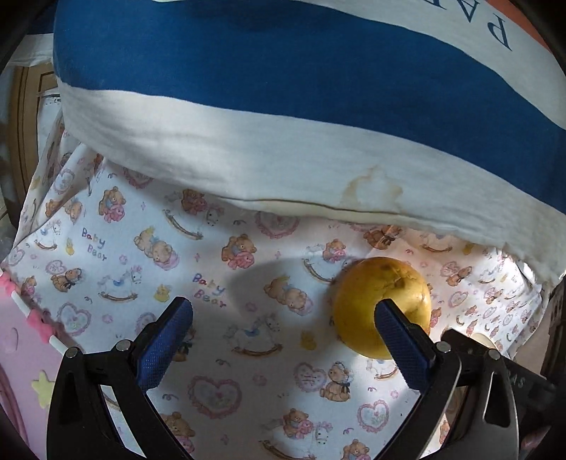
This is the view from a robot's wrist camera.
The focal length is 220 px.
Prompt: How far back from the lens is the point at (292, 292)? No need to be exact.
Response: 20 cm

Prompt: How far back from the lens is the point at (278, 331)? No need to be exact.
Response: 17 cm

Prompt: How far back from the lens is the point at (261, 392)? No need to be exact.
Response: 12 cm

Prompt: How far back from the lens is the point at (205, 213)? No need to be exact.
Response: 17 cm

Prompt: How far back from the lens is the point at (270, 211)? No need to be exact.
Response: 9 cm

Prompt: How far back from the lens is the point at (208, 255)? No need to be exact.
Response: 18 cm

